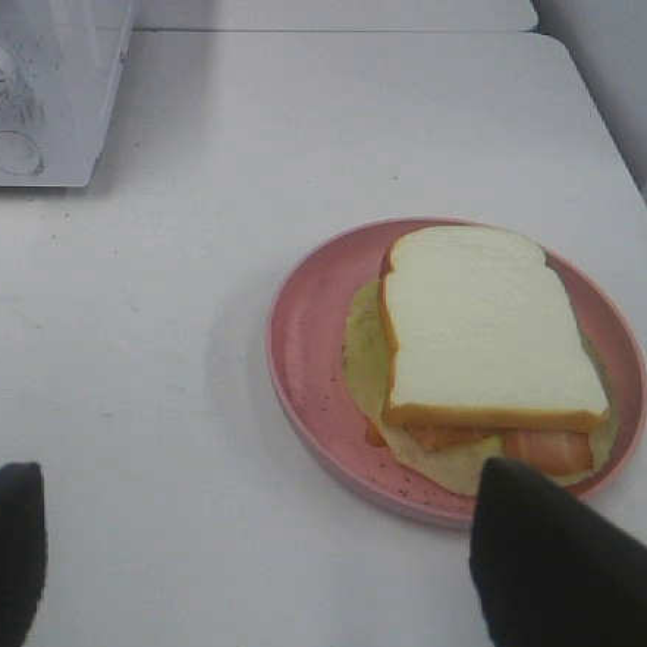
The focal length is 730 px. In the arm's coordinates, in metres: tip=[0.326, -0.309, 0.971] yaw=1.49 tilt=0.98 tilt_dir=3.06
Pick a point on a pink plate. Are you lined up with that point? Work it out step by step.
Pink plate: pixel (304, 374)
Going straight down, the gripper lands: below the image
Error right in the image ≈ 0.033 m
Error up in the image ≈ 0.175 m
Image right, in the arm's axes = (cos(yaw), sin(yaw)) = (cos(1.49), sin(1.49)) = (0.081, 0.997)
Image up, in the arm's axes = (-sin(yaw), cos(yaw)) = (-0.997, 0.081)
Move = error right × image right + error up × image up = 0.033 × (0.081, 0.997) + 0.175 × (-0.997, 0.081) = (-0.172, 0.047) m
Goal = tip + move = (0.326, -0.309) + (-0.172, 0.047) = (0.154, -0.262) m
Distance to move = √((-0.172)² + 0.047²) = 0.178 m
Lined up (within 0.02 m)? 0.178 ≥ 0.02, so no
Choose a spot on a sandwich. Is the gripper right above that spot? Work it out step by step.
Sandwich: pixel (487, 345)
Going straight down, the gripper lands: below the image
Error right in the image ≈ 0.125 m
Error up in the image ≈ 0.167 m
Image right, in the arm's axes = (cos(yaw), sin(yaw)) = (cos(1.49), sin(1.49)) = (0.081, 0.997)
Image up, in the arm's axes = (-sin(yaw), cos(yaw)) = (-0.997, 0.081)
Move = error right × image right + error up × image up = 0.125 × (0.081, 0.997) + 0.167 × (-0.997, 0.081) = (-0.156, 0.138) m
Goal = tip + move = (0.326, -0.309) + (-0.156, 0.138) = (0.170, -0.171) m
Distance to move = √((-0.156)² + 0.138²) = 0.208 m
Lined up (within 0.02 m)? 0.208 ≥ 0.02, so no
